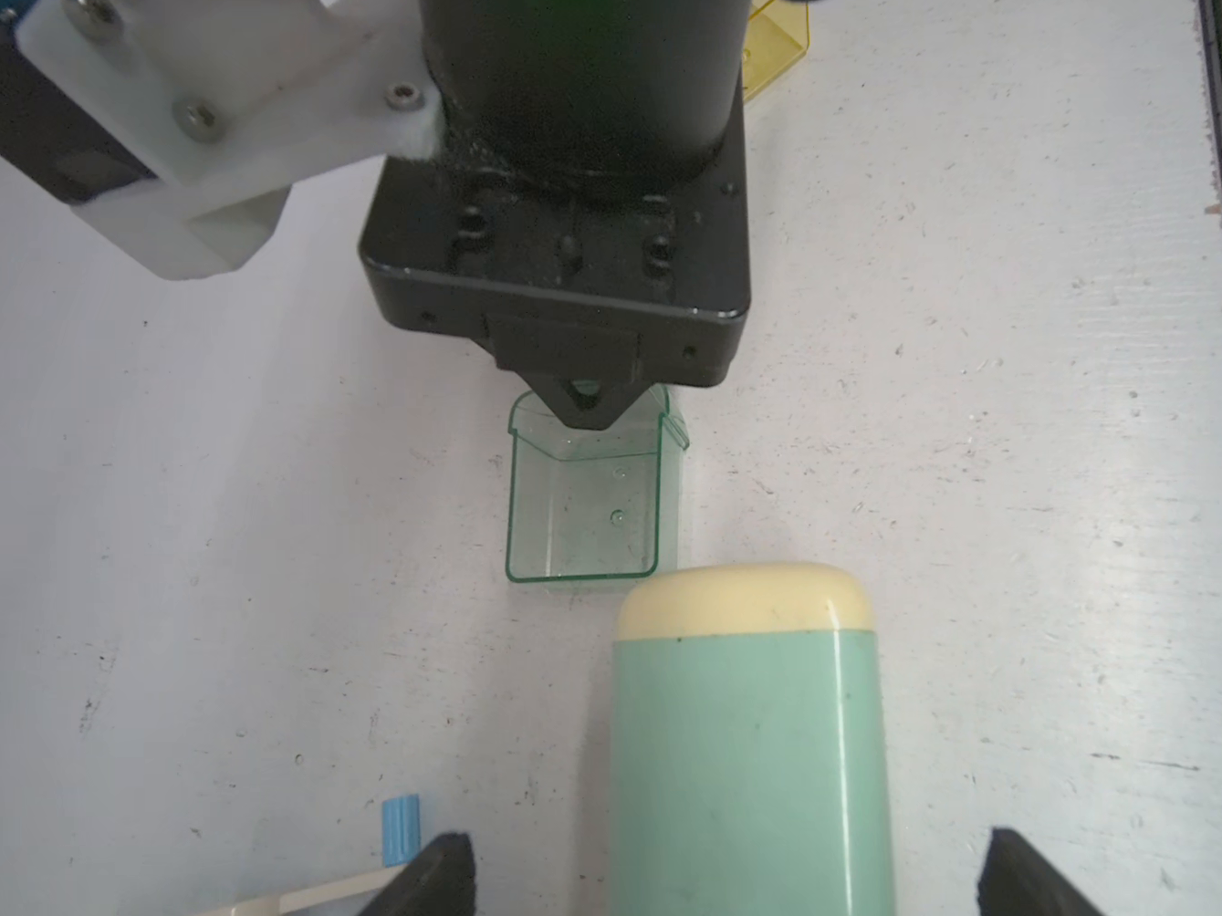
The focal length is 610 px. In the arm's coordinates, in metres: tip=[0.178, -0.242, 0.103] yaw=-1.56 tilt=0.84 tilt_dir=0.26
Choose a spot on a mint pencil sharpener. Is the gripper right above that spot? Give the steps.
Mint pencil sharpener: at (750, 765)
Spot straight below the gripper: (729, 825)
Offset right in the picture ≈ 0.004 m
Offset up in the picture ≈ 0.010 m
Picture right, in the arm's axes = (cos(yaw), sin(yaw)) = (cos(-1.56), sin(-1.56)) = (0.011, -1.000)
Picture up, in the arm's axes = (-sin(yaw), cos(yaw)) = (1.000, 0.011)
Move = offset right × picture right + offset up × picture up = 0.004 × (0.011, -1.000) + 0.010 × (1.000, 0.011) = (0.010, -0.004) m
Target = tip + move = (0.178, -0.242) + (0.010, -0.004) = (0.188, -0.246) m
Distance to move = √(0.010² + (-0.004)²) = 0.011 m
Lined up (within 0.02 m)? 0.011 < 0.02, so yes
